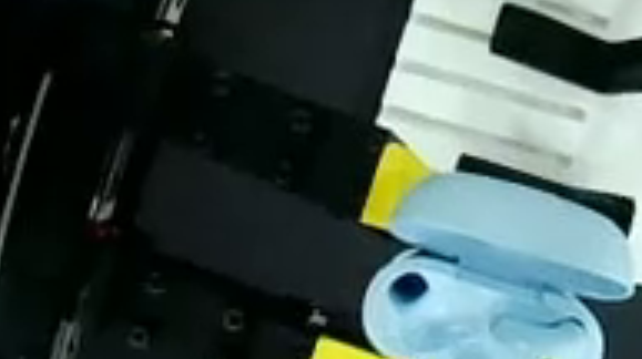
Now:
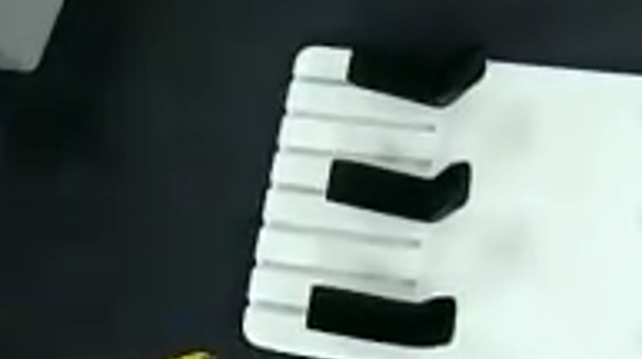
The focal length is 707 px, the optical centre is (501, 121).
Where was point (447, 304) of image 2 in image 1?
[621, 194]
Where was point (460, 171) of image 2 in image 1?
out of view
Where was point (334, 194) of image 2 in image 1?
[500, 44]
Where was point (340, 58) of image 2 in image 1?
out of view
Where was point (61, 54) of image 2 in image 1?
out of view
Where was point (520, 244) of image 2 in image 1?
out of view
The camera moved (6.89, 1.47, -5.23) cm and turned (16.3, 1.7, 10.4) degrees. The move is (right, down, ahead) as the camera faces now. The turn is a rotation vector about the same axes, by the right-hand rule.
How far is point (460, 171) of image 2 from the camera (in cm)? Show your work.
Same point in image 1: out of view, so can't triangulate
Estimated depth ≈ 30.2 cm
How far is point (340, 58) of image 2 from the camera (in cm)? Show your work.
Same point in image 1: out of view, so can't triangulate
Estimated depth ≈ 36.2 cm
